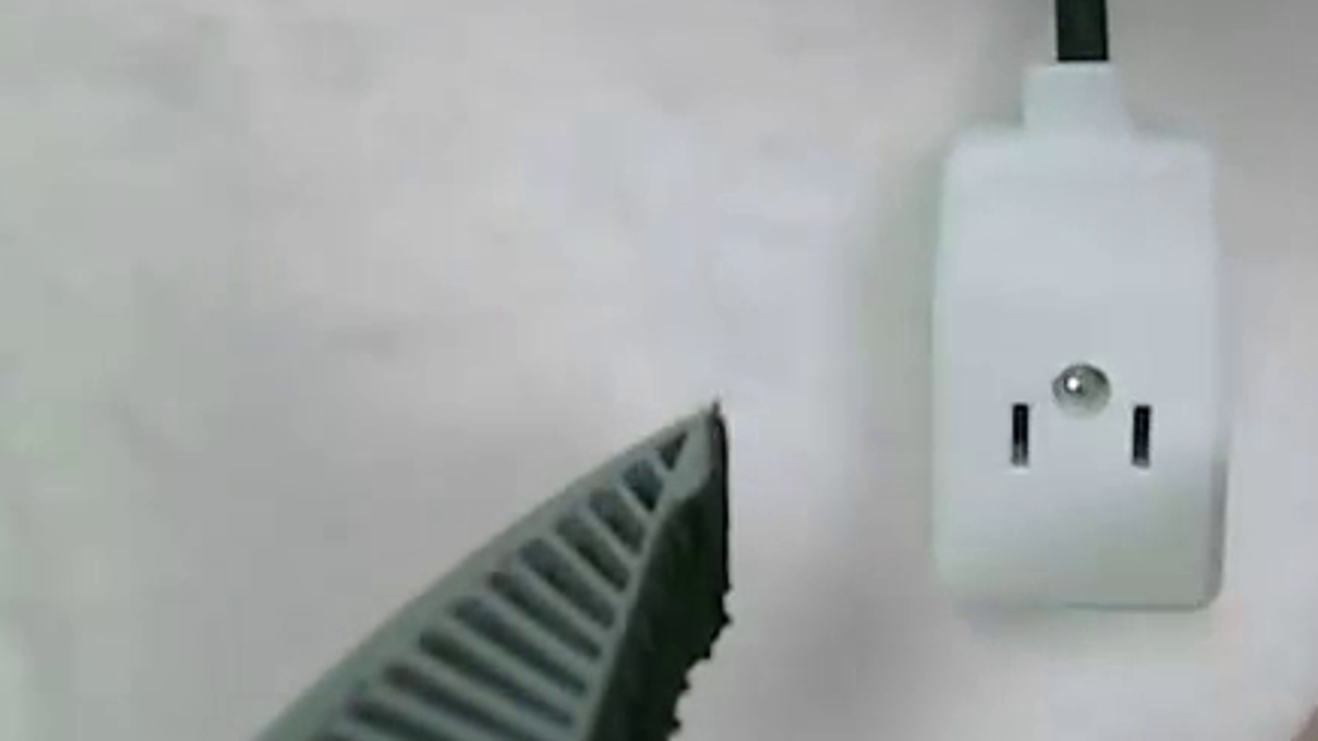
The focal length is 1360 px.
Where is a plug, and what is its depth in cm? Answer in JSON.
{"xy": [1080, 291], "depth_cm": 15.2}
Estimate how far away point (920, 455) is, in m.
0.174
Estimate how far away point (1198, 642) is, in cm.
17.6
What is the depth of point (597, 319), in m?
0.175
